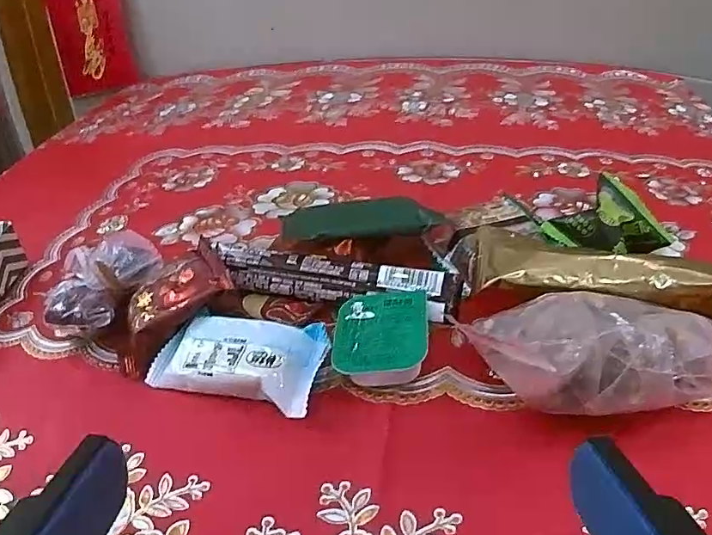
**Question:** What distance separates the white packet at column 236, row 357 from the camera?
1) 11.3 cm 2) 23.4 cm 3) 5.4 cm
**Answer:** 2) 23.4 cm

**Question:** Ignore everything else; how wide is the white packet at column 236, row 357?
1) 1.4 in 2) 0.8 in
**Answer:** 1) 1.4 in

